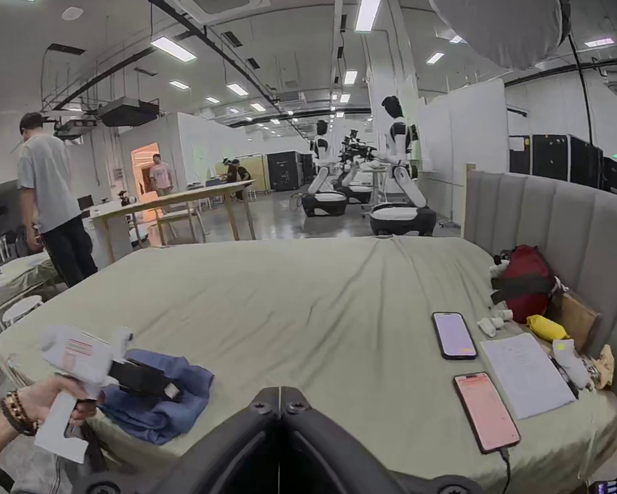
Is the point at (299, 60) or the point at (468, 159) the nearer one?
the point at (468, 159)
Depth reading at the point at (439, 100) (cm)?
290.1 cm
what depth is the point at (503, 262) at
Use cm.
67.1 cm
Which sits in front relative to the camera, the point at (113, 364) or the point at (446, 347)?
the point at (113, 364)
